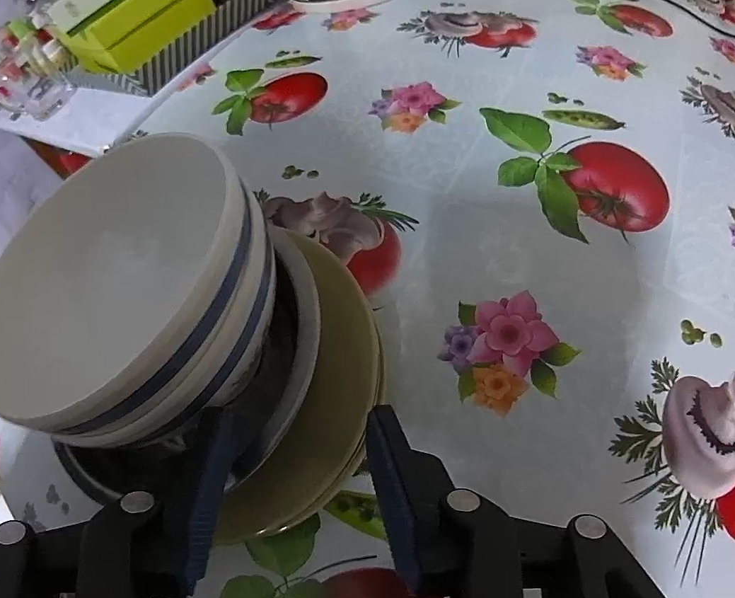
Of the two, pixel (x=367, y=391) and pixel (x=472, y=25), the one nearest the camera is pixel (x=367, y=391).
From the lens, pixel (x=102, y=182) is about 13.6 centimeters away.
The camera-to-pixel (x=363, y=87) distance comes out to 29.6 centimeters.
